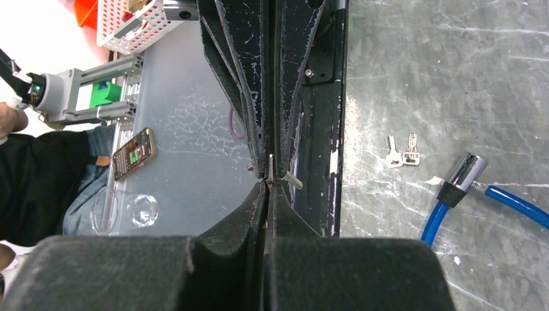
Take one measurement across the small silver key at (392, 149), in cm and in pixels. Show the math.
True span ≈ 4.2 cm
Edge pixels: (390, 135), (395, 167)
Span in pixels = √((395 − 390)² + (167 − 135)²) = 32 px
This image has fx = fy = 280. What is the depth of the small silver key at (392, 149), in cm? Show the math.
Distance from the camera = focal length × true span ÷ span in pixels = 280 × 4.2 ÷ 32 = 36.8 cm
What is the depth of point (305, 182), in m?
0.412
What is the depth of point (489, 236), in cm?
29.3
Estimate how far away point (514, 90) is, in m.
0.302
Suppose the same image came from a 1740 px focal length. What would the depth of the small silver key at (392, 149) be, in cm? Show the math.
Distance from the camera = focal length × true span ÷ span in pixels = 1740 × 4.2 ÷ 32 = 228.4 cm
